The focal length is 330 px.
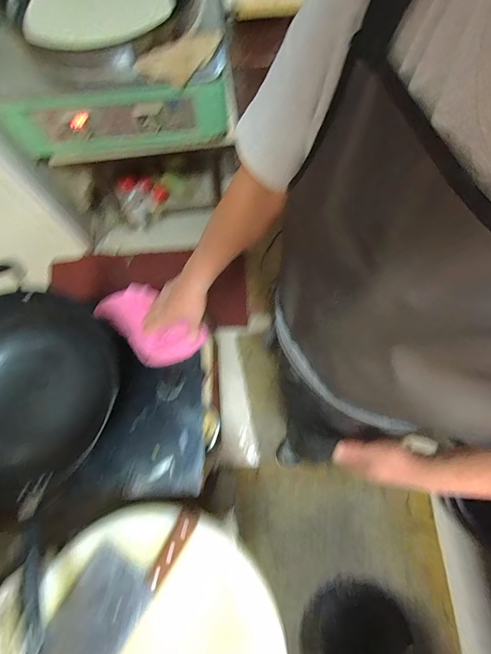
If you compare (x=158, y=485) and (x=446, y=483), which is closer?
(x=446, y=483)

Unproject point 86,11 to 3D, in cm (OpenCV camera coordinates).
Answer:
(-39.4, -78.2, 73.2)

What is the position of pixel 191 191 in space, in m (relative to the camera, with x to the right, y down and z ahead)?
(-0.240, -0.602, 1.400)

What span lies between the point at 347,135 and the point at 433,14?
0.261 feet

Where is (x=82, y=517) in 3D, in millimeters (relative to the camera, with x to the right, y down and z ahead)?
(-289, 328, 609)

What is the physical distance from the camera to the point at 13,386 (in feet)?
1.96

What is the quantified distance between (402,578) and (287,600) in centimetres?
42.7

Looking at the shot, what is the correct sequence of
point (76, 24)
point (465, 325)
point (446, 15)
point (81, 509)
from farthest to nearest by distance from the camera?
point (76, 24), point (81, 509), point (465, 325), point (446, 15)

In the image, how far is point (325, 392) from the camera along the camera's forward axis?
17.08 inches

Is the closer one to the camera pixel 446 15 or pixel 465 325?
pixel 446 15

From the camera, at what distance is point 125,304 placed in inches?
28.57

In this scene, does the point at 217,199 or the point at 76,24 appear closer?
the point at 76,24

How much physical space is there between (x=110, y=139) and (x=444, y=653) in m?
1.91

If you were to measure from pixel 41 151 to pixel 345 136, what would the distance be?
3.395 feet

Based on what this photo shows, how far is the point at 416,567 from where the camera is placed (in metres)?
1.35

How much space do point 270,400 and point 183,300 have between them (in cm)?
86.5

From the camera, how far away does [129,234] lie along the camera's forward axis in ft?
5.08

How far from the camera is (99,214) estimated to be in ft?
4.64

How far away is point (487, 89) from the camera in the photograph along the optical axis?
0.499 ft

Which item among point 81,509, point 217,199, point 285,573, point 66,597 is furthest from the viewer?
point 217,199

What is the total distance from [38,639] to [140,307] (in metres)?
0.52

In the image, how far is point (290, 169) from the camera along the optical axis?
0.36m

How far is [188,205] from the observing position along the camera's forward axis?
144.3cm
